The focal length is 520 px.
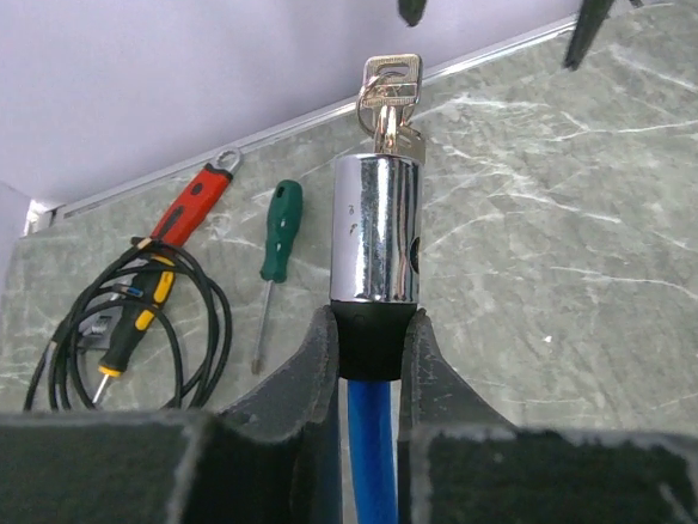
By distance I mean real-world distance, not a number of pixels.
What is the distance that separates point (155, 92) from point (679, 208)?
1.531 feet

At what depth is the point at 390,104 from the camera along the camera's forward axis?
0.485 feet

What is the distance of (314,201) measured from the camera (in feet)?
1.490

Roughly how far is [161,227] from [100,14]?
18.1 cm

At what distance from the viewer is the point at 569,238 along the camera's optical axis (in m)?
0.350

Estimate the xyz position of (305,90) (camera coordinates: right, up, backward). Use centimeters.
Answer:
(-4.2, 17.3, -52.8)

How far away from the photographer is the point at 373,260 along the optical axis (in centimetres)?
13.3

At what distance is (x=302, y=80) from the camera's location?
0.518 m

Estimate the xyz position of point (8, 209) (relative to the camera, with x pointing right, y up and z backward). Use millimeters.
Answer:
(-367, 56, -598)

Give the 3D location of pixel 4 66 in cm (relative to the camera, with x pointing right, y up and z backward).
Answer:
(-29.7, 16.9, -47.8)

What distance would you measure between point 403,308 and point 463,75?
0.377 meters

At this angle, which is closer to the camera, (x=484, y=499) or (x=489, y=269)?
(x=484, y=499)

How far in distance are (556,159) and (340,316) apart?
12.14 inches

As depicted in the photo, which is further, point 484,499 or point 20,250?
point 20,250

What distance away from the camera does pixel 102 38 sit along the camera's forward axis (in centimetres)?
46.3

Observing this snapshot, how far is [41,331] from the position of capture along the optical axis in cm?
50.9

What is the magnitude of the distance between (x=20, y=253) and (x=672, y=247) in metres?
0.611

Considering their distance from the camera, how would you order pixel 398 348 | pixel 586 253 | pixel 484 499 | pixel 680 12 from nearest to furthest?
pixel 484 499, pixel 398 348, pixel 586 253, pixel 680 12

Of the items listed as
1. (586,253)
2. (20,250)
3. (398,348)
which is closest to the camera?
(398,348)

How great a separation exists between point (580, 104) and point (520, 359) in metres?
0.214

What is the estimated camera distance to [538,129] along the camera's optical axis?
399mm

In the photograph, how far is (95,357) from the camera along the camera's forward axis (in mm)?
462

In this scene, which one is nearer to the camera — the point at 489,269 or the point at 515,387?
the point at 515,387
